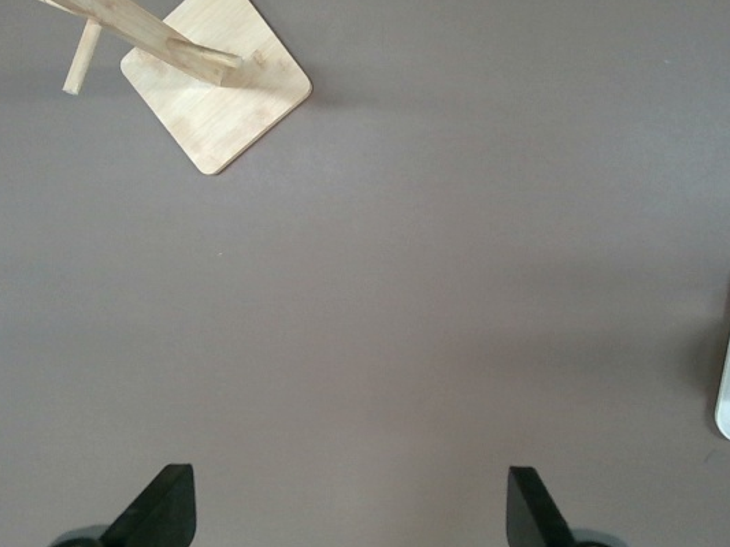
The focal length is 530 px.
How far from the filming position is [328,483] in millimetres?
661

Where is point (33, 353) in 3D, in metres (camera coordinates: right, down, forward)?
(-0.422, 0.102, 0.682)

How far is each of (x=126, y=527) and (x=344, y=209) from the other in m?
0.516

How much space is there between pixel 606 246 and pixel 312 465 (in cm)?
43.9

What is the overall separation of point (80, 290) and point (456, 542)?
0.566 m

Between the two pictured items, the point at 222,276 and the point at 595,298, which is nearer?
the point at 595,298

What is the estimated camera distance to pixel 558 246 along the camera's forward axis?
1.946 ft

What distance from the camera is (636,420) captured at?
1.991ft

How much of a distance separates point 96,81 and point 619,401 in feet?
2.345

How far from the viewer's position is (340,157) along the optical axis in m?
0.608

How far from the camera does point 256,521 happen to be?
2.226 ft

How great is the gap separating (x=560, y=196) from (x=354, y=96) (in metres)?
0.255

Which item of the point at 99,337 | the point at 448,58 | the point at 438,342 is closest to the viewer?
the point at 448,58

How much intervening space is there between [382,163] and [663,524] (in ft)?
1.811

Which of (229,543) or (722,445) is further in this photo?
(229,543)

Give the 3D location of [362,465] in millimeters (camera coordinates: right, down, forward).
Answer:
(-3, 240, 652)

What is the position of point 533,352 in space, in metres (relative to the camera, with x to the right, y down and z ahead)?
(0.197, 0.092, 0.611)

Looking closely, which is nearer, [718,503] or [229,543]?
[718,503]

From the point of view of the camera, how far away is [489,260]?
1.980 ft

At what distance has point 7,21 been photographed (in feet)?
2.073

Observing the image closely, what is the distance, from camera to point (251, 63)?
23.55 inches

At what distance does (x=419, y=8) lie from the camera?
578 mm

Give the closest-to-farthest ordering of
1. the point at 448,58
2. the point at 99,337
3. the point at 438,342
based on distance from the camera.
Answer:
the point at 448,58 → the point at 438,342 → the point at 99,337
